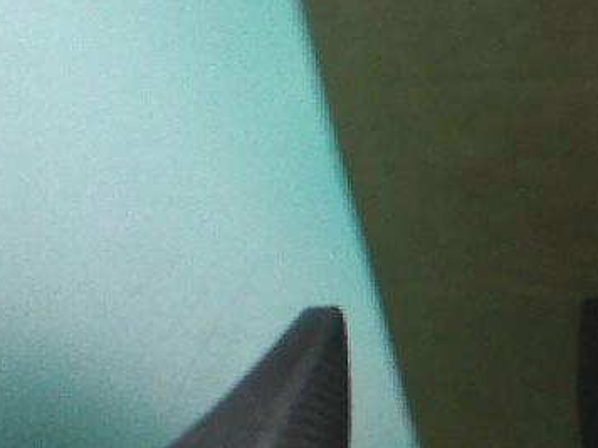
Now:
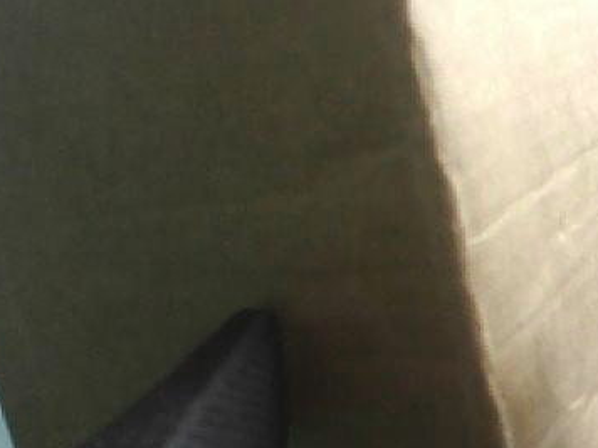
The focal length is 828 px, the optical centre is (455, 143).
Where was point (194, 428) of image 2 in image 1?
on the gripper
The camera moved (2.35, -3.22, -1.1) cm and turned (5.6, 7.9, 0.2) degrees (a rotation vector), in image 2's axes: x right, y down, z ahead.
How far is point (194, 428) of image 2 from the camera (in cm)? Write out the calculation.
Match in image 1: it moves with the camera, so can't triangulate
Depth ≈ 8.5 cm
